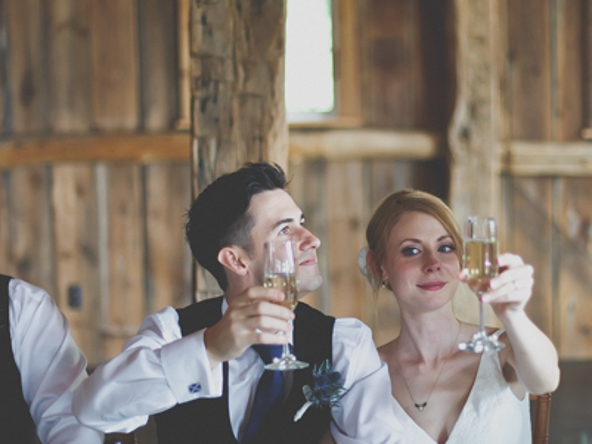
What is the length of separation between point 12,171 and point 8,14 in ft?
2.95

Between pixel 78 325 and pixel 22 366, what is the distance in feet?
11.0

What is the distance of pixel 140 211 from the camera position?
540 centimetres

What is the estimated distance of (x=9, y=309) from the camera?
220 centimetres

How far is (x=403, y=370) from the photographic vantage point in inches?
84.2

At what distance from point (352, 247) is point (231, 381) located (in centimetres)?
333

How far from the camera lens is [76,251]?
5479mm

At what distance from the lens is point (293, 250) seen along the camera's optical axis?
1.68 metres

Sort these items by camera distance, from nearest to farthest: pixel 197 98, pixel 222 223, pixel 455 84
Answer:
1. pixel 222 223
2. pixel 197 98
3. pixel 455 84

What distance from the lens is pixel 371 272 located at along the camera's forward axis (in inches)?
87.0

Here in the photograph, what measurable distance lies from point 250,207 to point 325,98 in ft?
11.0

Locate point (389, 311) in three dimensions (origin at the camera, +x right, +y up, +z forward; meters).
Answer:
(0.54, -0.52, 5.30)

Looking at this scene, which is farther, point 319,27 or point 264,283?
point 319,27

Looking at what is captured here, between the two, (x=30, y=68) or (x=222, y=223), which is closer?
(x=222, y=223)

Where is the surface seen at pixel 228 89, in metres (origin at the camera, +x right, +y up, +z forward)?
(-0.22, 0.43, 2.99)

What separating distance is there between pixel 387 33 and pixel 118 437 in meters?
3.63

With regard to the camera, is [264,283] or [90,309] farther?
[90,309]

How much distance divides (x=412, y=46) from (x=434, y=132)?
50cm

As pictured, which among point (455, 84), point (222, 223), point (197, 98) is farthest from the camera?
point (455, 84)

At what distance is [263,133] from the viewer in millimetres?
3000

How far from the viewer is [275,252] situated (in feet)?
5.47

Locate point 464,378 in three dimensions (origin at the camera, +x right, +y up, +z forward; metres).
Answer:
(0.39, -0.36, 2.11)

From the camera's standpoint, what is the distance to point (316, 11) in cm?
525
